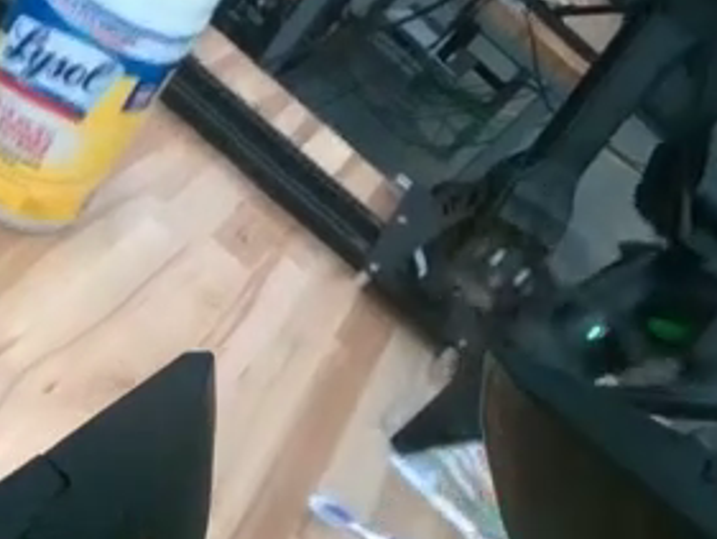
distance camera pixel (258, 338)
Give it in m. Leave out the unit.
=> 0.630
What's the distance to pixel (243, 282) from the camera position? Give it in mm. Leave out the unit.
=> 662
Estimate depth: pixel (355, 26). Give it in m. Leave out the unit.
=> 2.836
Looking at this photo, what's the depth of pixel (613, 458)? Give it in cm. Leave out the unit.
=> 7.7
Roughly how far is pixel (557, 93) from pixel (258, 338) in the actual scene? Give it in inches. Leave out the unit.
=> 53.3
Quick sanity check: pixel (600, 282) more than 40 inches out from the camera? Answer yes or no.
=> No.
